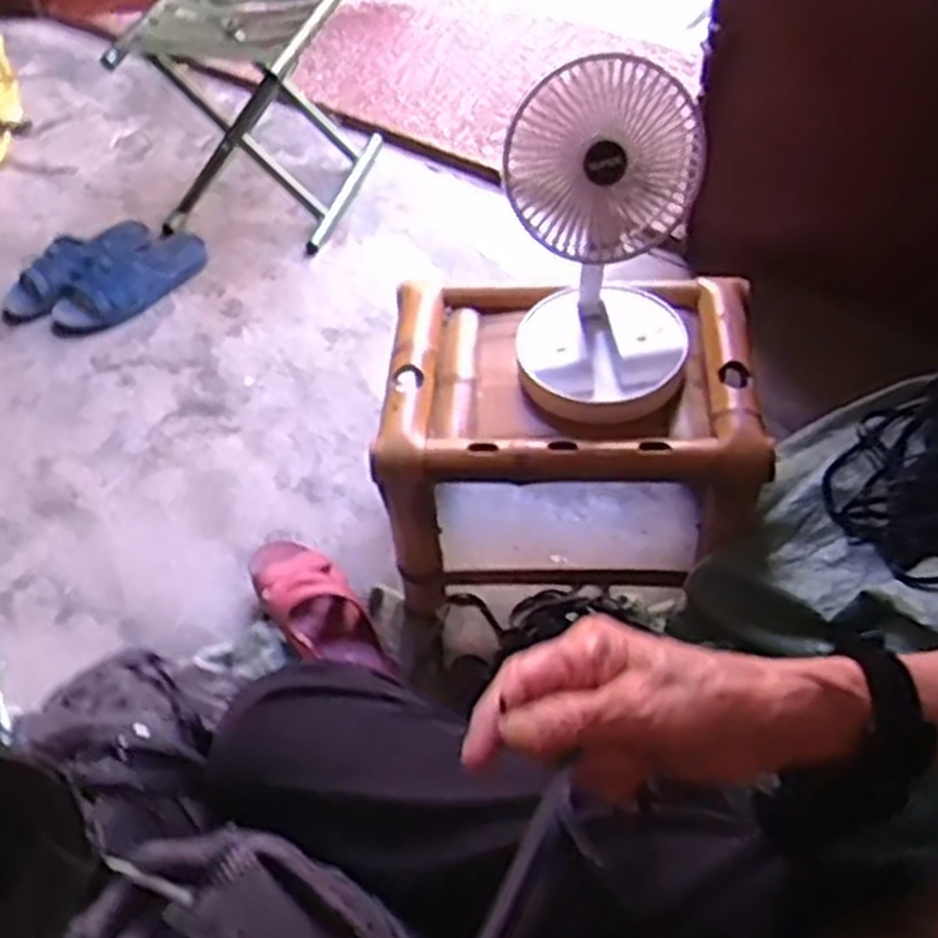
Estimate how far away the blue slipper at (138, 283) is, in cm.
142.5
